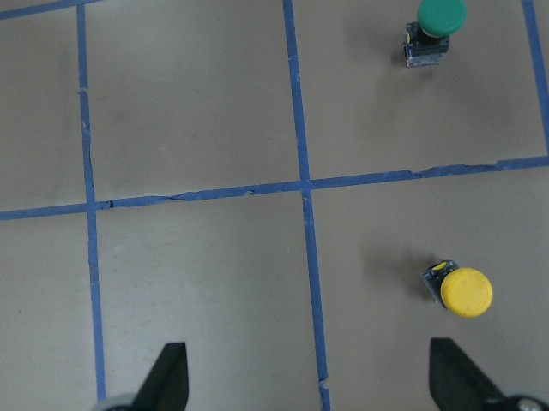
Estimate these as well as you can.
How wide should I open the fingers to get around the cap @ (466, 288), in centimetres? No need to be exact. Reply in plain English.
The real-world width of the cap @ (466, 288) is close to 4 centimetres.

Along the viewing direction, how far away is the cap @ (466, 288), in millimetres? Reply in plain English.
Relative to the camera, the cap @ (466, 288) sits at a depth of 311 millimetres.

